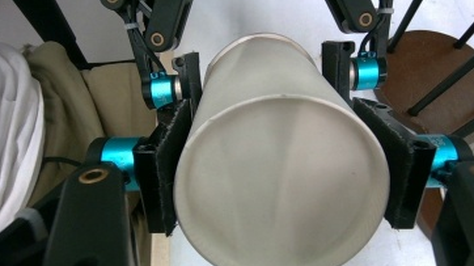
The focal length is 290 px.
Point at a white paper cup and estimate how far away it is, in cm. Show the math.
Pixel: (282, 176)
Endpoints: (187, 236), (347, 104)
Apparent size = √((347 − 187)² + (236 − 104)²) = 207 px
Real size ≈ 5.3 cm
Distance = focal length × real size ÷ apparent size = 290 × 5.3 ÷ 207 = 7.4 cm
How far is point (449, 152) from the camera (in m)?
0.07
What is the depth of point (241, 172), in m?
0.07
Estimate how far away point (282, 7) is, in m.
0.30
